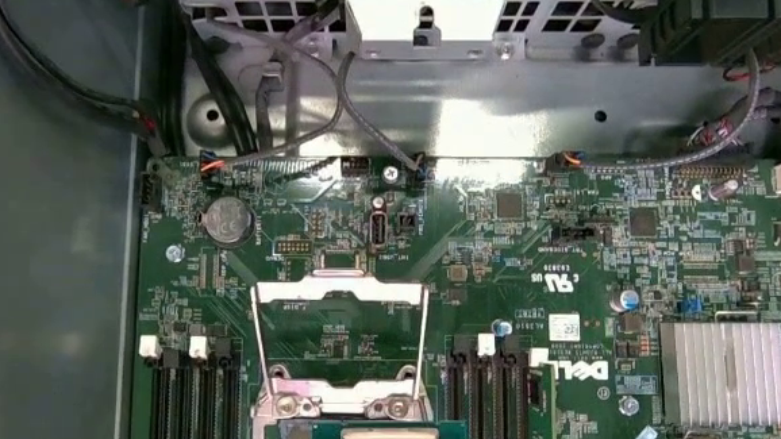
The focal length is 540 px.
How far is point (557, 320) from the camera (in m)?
0.228
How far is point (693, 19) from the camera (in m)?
0.166
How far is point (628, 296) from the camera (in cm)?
22.2
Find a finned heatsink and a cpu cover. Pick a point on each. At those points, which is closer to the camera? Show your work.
Finned heatsink: pixel (720, 372), depth ≈ 21.7 cm
Cpu cover: pixel (339, 287), depth ≈ 18.4 cm
Depths: 18.4 < 21.7
Closer to the camera: cpu cover
